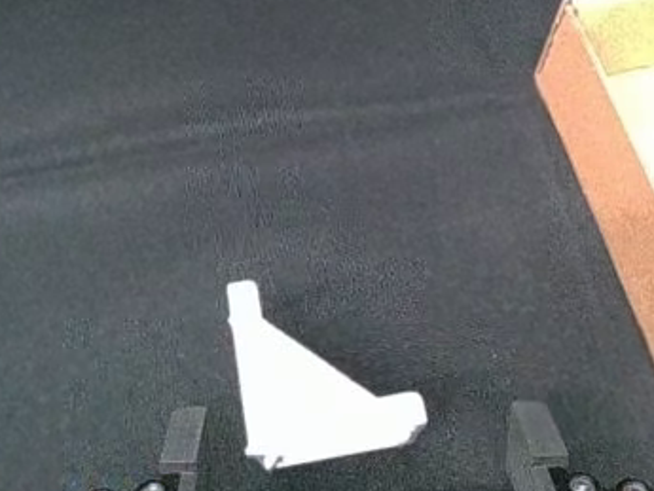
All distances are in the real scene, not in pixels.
A straight line from the spot at pixel [503, 78] to the spot at pixel [131, 18] would be 128 mm long.
A straight line from the spot at pixel [309, 425] to the spot at pixel [537, 300] would be 83 mm long.
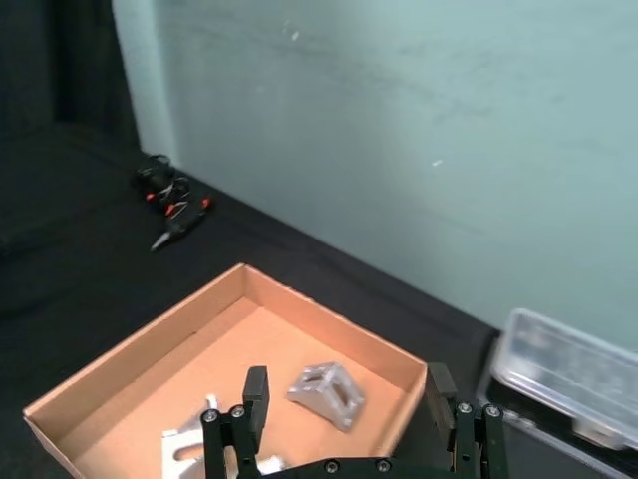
A straight line from the spot at pixel [476, 145] to the spot at pixel [197, 465] would be 555 mm long.
A straight line from the spot at pixel [539, 47] to the spot at pixel [67, 455] would be 648 mm long.
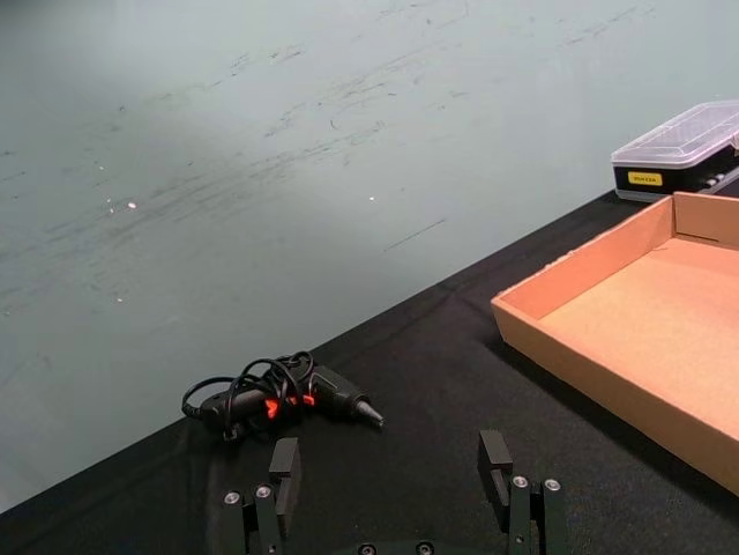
A straight line from the spot at pixel [198, 110] to the spot at pixel [670, 473] would be 629 mm long.
A straight line from the spot at pixel [142, 516] to the spot at pixel [631, 353] would be 366 mm long.
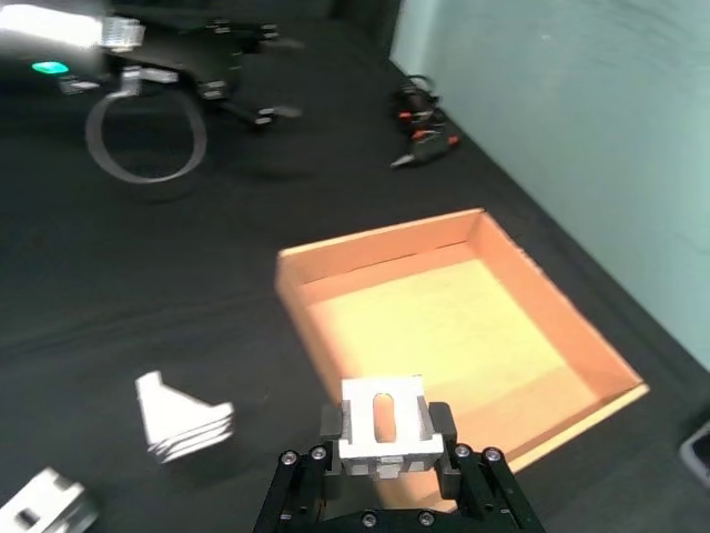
A straight line from the spot at pixel [381, 205] to the spot at pixel [513, 320] would be 171 mm long.
A straight line from the spot at pixel [468, 370] to the spot at pixel [405, 455] would be 209 mm long.
